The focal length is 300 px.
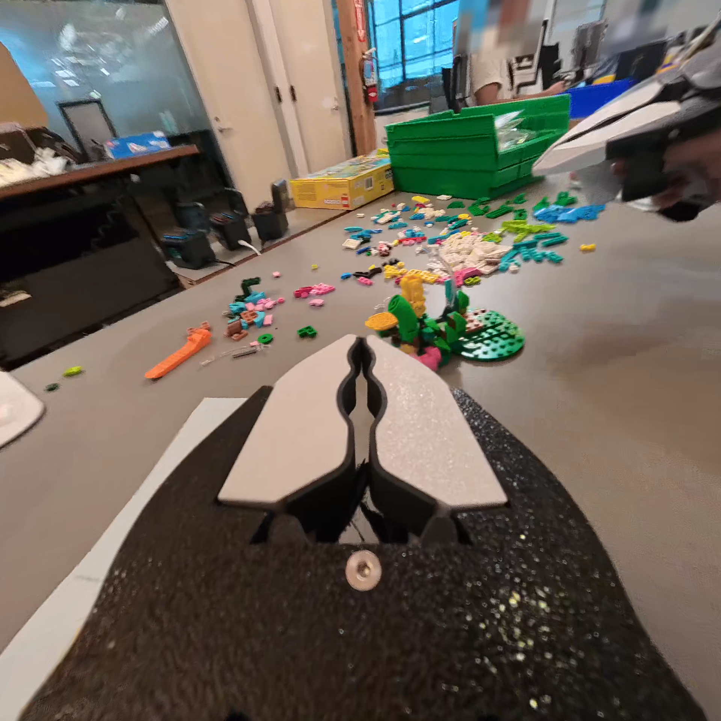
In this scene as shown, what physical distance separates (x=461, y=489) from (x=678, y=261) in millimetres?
409

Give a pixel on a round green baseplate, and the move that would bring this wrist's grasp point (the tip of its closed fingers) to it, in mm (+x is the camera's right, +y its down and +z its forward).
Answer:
(495, 339), offset (112, -8, 107)

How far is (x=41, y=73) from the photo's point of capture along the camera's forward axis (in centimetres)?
245.7

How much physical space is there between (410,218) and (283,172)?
4.480 meters

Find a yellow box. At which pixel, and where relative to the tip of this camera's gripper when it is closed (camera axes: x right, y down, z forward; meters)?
(343, 187), offset (-0.036, -0.354, 0.491)

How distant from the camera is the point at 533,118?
1.961 ft

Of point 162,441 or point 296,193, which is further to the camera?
point 296,193

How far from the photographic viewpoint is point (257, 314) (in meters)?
0.344

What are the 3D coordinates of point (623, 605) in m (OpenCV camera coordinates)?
(0.043, 0.040, 0.050)

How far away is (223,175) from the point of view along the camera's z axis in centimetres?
369.4

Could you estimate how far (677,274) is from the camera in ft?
0.952

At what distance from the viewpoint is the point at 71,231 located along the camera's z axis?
1.284 m

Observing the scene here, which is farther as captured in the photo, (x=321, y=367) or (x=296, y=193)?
(x=296, y=193)

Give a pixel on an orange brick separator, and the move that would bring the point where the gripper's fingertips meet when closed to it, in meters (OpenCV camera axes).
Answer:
(179,355), offset (-0.184, 0.004, 0.163)

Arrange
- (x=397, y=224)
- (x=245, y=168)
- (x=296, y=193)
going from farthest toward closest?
(x=245, y=168)
(x=296, y=193)
(x=397, y=224)

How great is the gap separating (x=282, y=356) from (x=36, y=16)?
4171mm

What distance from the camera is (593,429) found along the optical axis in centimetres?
18.2

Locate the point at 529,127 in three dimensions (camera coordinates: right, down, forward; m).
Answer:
(0.340, -0.470, 0.609)

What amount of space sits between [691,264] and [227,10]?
192.26 inches

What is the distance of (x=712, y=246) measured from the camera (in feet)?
1.048
